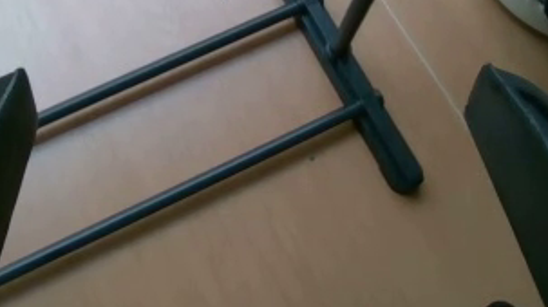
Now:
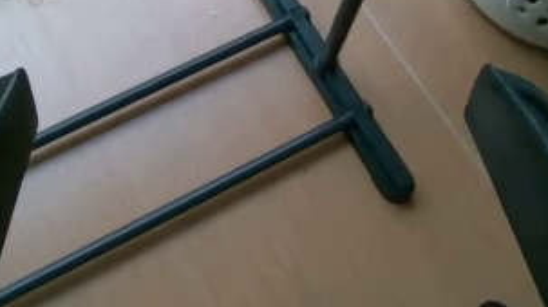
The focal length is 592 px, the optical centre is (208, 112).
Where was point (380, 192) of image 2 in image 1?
[388, 183]
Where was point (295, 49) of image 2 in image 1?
[307, 34]
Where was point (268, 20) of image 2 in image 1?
[280, 3]
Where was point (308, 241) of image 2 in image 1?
[312, 229]
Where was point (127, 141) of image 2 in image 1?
[132, 122]
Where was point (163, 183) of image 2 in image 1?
[168, 165]
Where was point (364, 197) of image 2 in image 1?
[370, 187]
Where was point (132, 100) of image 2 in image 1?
[139, 80]
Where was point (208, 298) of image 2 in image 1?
[210, 283]
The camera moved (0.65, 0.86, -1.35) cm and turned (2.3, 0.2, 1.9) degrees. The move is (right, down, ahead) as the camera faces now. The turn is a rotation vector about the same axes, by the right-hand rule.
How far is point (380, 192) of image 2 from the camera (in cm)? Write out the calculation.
Match in image 1: (388, 183)
Lens distortion: small
Without the rotation = (388, 183) rotated by (-2.3, -0.2, -1.9) degrees = (389, 201)
Shift in x = 389 - 380 = 9 px, too small to triangulate
Depth by eye ≈ 77.8 cm
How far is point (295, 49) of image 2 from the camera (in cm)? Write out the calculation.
Match in image 1: (307, 34)
Lens distortion: small
Without the rotation = (307, 34) rotated by (-2.3, -0.2, -1.9) degrees = (302, 55)
Shift in x = 302 - 295 = 7 px, too small to triangulate
Depth by eye ≈ 84.5 cm
